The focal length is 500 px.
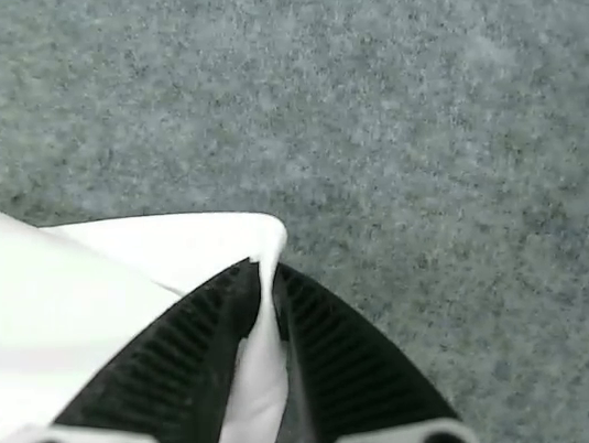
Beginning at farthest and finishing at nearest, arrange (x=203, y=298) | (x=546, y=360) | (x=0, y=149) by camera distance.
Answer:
(x=546, y=360)
(x=0, y=149)
(x=203, y=298)

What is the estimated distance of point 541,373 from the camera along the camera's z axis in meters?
0.17

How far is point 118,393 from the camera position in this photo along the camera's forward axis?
8.8 centimetres

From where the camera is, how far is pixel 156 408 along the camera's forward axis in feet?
0.28

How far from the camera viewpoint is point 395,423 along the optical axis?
8.2cm

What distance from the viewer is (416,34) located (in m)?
0.16

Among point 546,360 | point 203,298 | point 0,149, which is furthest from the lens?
point 546,360

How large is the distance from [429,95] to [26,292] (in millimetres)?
133

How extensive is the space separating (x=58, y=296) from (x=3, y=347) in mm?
20

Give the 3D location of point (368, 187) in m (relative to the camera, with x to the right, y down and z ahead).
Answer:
(0.023, -0.011, 0.157)

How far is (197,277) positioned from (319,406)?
0.07m

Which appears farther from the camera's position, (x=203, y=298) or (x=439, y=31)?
(x=439, y=31)

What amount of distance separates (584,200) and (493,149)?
3.4cm

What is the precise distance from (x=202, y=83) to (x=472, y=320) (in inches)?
4.44

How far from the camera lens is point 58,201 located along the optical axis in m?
0.15

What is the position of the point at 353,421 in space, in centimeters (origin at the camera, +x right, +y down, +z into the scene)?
(1.0, 3.3, 8.3)

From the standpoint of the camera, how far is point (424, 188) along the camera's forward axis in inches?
6.28

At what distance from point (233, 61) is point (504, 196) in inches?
3.76

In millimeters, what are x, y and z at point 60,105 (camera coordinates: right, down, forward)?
(-69, -34, 146)

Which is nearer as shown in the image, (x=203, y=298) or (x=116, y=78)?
(x=203, y=298)

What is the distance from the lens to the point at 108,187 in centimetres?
14.9

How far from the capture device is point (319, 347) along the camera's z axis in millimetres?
104
